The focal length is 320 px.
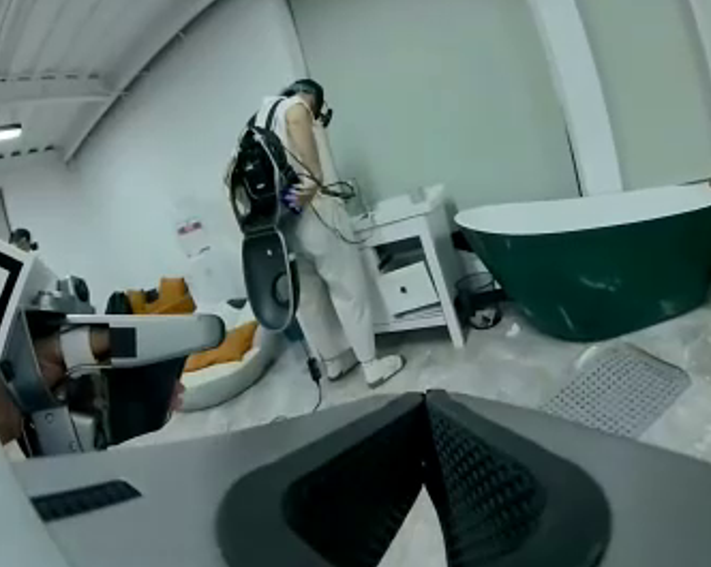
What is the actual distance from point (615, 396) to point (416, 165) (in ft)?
5.363

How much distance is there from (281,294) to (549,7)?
2022 mm

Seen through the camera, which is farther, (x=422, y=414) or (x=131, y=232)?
(x=131, y=232)

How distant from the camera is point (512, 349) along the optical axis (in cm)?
143.7

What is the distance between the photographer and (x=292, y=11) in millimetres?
1827

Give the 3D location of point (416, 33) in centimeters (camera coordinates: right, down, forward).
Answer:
(30.9, -149.9, 157.8)

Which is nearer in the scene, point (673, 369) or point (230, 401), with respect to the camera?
point (673, 369)

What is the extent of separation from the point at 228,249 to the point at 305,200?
1.631m

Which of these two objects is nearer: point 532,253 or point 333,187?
point 532,253

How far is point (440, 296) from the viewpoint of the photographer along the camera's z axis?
1.567 m

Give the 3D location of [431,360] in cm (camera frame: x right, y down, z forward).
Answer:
(38.3, 40.7, 164.9)

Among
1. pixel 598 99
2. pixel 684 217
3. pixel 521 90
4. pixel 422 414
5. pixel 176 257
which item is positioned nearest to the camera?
pixel 422 414

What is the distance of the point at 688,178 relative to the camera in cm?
120.0

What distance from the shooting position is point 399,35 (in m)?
1.622

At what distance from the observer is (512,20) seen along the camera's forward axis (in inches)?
52.27

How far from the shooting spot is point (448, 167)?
183.8cm

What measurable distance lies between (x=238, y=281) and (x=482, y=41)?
2464 millimetres

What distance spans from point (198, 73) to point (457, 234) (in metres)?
2.371

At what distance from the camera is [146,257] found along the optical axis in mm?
3339

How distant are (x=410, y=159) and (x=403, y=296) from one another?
0.894 m

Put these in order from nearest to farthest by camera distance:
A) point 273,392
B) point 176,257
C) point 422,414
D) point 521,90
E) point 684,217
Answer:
point 422,414 → point 684,217 → point 521,90 → point 273,392 → point 176,257

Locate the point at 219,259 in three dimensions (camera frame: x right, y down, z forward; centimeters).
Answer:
(-109.7, -17.1, 260.5)

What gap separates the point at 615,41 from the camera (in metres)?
1.108
